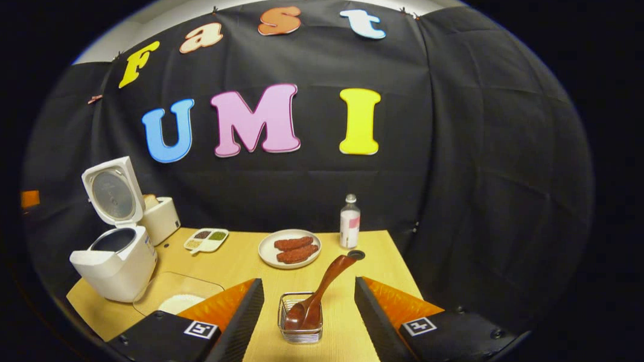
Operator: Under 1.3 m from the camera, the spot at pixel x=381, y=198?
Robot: Yes
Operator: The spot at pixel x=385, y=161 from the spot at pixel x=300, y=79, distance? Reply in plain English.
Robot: Looks like 0.511 m.
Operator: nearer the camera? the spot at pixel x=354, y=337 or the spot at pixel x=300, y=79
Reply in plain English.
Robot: The spot at pixel x=354, y=337 is in front.
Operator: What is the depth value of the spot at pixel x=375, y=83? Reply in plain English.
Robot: Depth: 0.684 m.
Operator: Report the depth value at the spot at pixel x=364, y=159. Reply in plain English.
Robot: 0.763 m.
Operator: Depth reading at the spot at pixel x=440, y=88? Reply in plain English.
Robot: That's 0.667 m.
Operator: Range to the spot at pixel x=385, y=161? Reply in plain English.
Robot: Estimated at 0.773 m.
